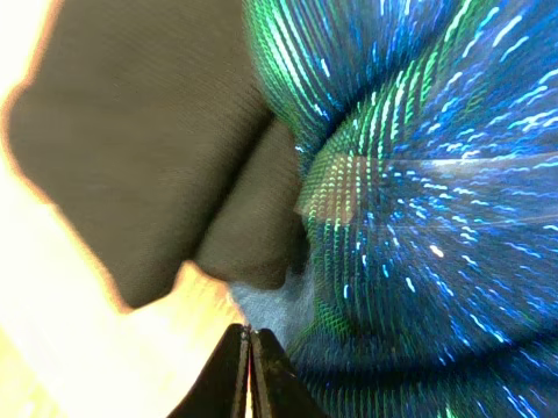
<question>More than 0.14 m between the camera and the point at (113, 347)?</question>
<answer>yes</answer>
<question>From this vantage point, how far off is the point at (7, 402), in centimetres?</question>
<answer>29.7 cm</answer>
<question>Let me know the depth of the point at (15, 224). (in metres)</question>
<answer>0.300 m</answer>
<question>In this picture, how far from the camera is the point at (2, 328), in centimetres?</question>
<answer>30.1 cm</answer>
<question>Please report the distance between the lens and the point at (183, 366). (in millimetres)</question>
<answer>243 mm</answer>
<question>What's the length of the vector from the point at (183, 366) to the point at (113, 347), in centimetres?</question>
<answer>5.9 cm</answer>
